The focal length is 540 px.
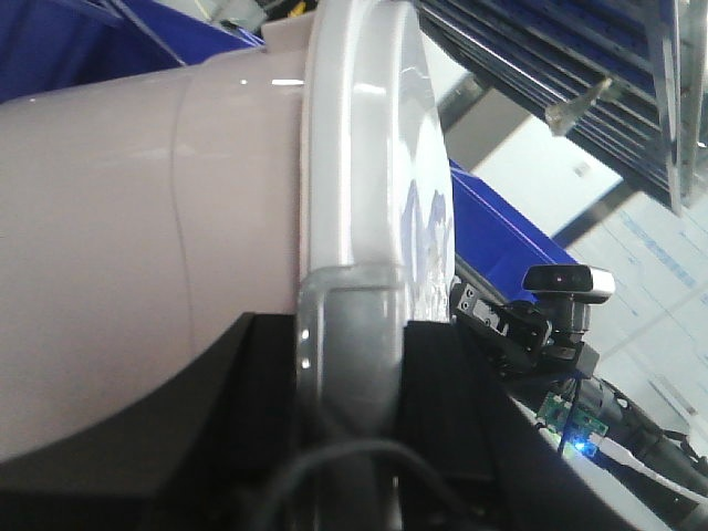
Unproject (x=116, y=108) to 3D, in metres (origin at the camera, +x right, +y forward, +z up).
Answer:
(-0.065, 0.158, 0.038)

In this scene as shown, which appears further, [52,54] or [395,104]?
[52,54]

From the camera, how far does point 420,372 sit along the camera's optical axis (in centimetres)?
9.5

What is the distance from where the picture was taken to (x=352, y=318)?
103 millimetres

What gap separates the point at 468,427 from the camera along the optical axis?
0.08 metres

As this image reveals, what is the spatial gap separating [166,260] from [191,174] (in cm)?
2.3

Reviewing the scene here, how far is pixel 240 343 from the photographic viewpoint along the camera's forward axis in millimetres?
100

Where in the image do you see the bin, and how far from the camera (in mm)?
(134, 221), 141 mm

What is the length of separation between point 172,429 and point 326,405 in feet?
0.11

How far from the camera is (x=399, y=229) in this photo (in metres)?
0.12

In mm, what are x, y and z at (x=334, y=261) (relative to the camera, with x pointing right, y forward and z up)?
(-1, 111, -4)

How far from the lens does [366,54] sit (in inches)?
5.07

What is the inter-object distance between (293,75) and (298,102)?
0.038 feet

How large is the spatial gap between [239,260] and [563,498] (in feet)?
0.28

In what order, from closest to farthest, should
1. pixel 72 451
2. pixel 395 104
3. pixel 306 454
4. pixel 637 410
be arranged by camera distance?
pixel 72 451 < pixel 306 454 < pixel 395 104 < pixel 637 410

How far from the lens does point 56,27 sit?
593 millimetres

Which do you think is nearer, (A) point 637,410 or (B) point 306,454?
(B) point 306,454

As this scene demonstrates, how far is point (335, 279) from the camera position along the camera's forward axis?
0.11 metres
